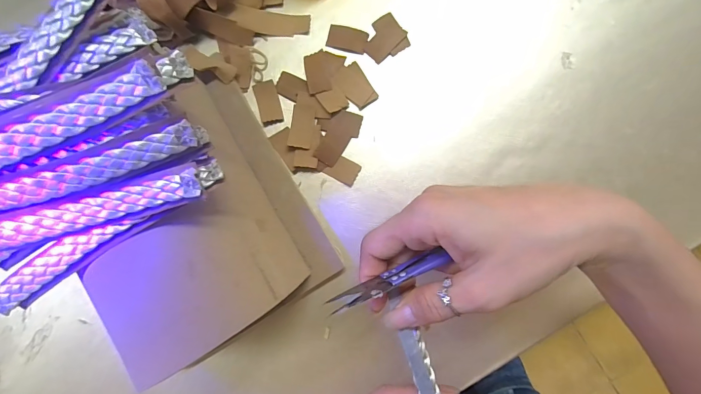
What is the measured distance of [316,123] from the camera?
292 millimetres

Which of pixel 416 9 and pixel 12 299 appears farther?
pixel 416 9

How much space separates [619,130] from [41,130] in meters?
0.379

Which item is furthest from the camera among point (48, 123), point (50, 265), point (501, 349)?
point (501, 349)

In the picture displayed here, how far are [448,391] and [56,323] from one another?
1.064 ft

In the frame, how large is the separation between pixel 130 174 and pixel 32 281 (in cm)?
8.1

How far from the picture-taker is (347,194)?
29.4 cm

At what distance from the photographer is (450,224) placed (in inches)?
6.95

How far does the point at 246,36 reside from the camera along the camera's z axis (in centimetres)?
29.8

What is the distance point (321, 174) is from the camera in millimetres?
294

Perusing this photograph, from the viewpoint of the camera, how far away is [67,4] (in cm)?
16.7

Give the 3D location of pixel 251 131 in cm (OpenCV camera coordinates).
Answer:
(-8.2, -5.4, 29.1)

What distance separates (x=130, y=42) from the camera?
7.14 inches

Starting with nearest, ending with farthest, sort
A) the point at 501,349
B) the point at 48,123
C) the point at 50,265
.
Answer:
the point at 48,123
the point at 50,265
the point at 501,349

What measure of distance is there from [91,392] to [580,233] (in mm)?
379

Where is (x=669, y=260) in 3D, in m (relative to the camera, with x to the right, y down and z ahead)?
(0.145, 0.029, 0.160)

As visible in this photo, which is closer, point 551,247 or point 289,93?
point 551,247

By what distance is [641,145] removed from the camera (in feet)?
0.928

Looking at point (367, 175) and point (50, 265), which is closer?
point (50, 265)

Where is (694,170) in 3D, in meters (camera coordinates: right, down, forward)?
(0.271, -0.021, 0.277)

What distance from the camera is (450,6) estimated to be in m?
0.295

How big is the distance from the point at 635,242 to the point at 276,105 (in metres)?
0.258

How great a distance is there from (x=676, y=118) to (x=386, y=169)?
237 mm
